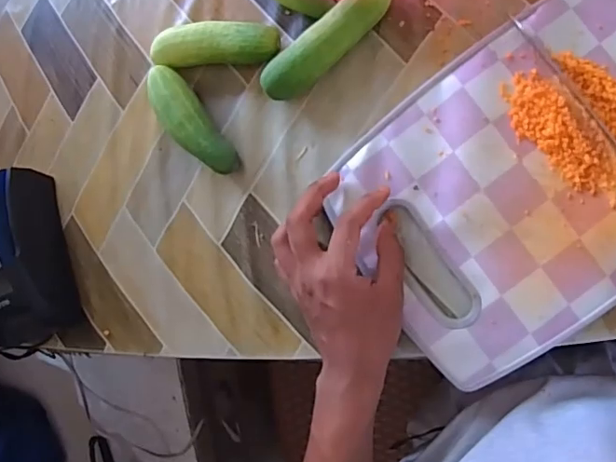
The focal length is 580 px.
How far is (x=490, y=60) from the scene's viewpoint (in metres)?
0.413

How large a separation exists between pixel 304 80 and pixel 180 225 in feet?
0.561

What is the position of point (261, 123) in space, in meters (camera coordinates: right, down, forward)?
(-0.041, -0.090, 0.483)

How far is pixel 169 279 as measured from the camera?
0.509 metres

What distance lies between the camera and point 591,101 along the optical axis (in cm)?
38.1

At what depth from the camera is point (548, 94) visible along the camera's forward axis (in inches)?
15.44

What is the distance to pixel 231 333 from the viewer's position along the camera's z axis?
0.492 meters

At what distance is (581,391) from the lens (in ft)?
1.360

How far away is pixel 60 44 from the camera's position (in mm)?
568

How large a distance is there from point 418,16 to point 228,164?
19.8cm

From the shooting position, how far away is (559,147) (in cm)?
38.9

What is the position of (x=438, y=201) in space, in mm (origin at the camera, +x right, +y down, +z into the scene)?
(98, -22, 426)

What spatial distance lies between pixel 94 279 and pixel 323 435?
0.273 m

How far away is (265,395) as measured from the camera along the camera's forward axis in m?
0.893

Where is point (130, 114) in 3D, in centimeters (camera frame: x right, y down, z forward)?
(-17.6, -10.7, 53.1)
